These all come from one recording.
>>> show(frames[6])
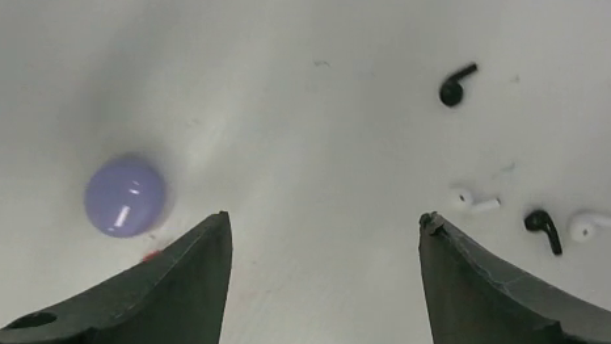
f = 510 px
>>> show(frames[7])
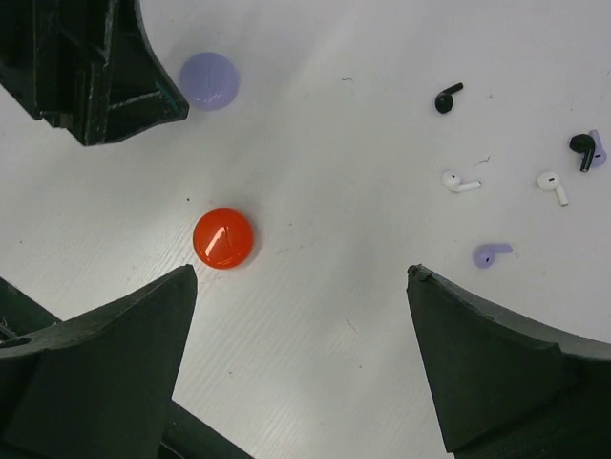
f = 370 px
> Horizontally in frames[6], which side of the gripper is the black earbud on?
right
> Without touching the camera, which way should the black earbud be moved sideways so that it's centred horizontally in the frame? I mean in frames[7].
left
